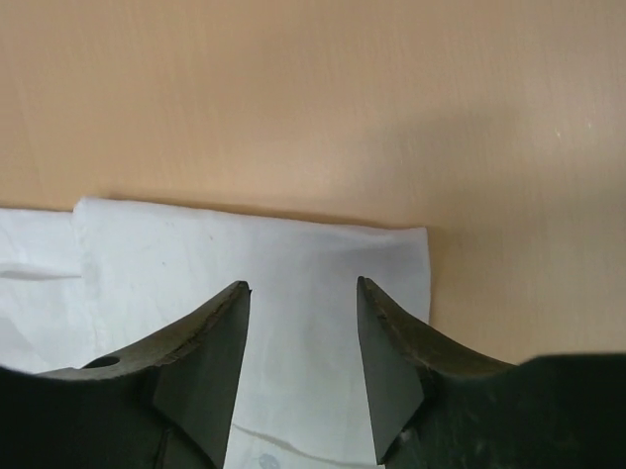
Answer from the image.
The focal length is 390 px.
(1) Estimate how far from the lens point (x=610, y=202) is.
Solution: roughly 14.2 centimetres
(2) Estimate how far from the lens point (x=238, y=444) is.
Solution: roughly 21.8 centimetres
(3) Estimate how far from the lens point (x=236, y=330) is.
Solution: roughly 12.0 centimetres
(4) Estimate how far from the lens point (x=567, y=398) is.
Solution: roughly 3.1 centimetres
(5) Estimate how far from the lens point (x=21, y=399) is.
Solution: roughly 3.8 centimetres
